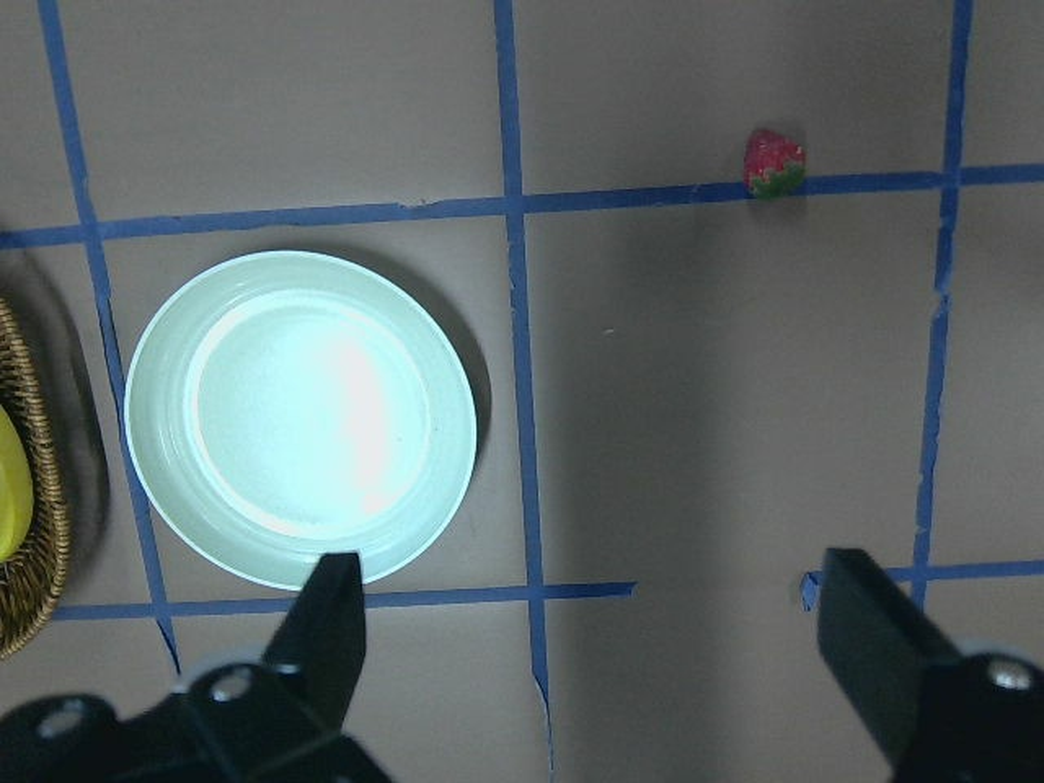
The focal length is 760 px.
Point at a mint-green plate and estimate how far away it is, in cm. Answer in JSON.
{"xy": [299, 408], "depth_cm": 44.5}
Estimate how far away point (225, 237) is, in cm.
42.6
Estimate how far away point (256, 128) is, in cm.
41.1
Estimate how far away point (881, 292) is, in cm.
43.1
